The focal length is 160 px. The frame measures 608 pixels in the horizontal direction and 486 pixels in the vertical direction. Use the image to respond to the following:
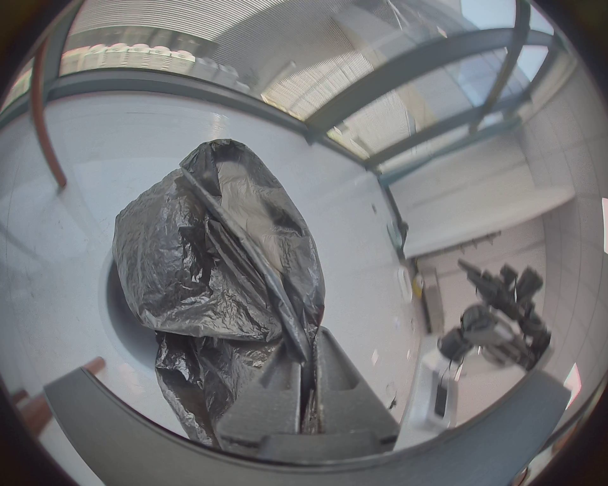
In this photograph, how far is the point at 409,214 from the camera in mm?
2802

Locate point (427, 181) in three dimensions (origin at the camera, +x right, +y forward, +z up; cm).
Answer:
(228.5, 249.0, 116.2)

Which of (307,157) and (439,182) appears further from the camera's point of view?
(439,182)

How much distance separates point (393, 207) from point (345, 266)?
2.598 m

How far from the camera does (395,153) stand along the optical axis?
6.146ft

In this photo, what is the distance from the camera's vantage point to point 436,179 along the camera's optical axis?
7.728 feet

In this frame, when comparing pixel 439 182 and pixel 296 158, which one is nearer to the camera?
pixel 296 158

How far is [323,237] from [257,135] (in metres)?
0.614

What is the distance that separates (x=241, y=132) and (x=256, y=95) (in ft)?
0.951

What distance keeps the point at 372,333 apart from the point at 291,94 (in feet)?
5.097

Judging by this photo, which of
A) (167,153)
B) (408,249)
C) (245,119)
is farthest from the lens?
(408,249)

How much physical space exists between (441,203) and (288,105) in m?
3.043

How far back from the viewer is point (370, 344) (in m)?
0.901

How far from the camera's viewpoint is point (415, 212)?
274.2 centimetres

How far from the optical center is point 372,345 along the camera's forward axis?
91.3 cm

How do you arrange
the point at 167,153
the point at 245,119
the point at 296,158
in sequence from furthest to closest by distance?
the point at 296,158 > the point at 245,119 > the point at 167,153

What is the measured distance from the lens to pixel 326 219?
3.048ft

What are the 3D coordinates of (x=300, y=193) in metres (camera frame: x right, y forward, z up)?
(-0.018, 0.811, 0.258)

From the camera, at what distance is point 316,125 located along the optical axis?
3.275ft

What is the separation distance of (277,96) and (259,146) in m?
0.386

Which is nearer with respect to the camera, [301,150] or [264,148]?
[264,148]

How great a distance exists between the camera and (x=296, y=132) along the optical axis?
101.1 centimetres

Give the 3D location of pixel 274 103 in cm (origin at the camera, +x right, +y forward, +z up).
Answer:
(-17.0, 77.2, 82.4)
